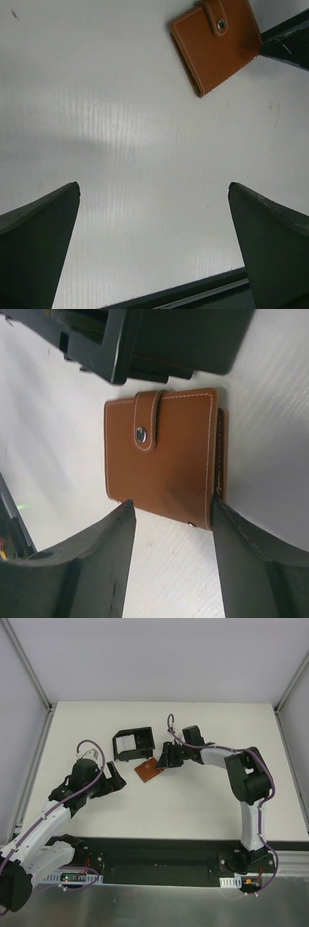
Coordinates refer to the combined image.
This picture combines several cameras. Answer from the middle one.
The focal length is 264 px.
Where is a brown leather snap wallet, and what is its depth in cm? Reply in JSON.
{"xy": [162, 457], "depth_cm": 16.0}
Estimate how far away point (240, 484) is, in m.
0.15
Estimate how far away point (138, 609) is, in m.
0.23
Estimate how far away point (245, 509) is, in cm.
14.6
